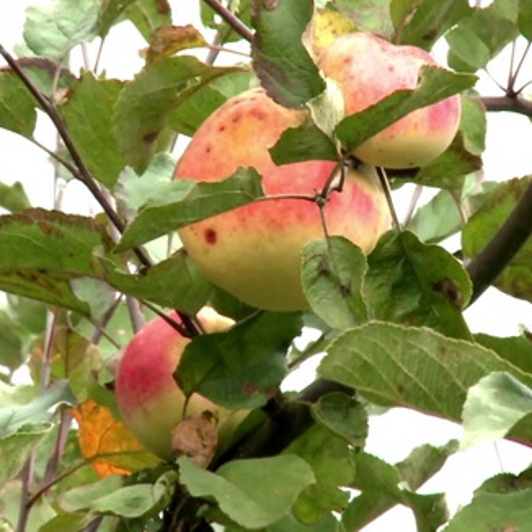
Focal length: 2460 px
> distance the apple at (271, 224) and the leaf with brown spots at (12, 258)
They're about 0.137 meters apart.
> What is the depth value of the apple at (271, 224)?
0.908 meters or so.
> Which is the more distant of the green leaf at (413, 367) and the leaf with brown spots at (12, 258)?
The more distant is the leaf with brown spots.
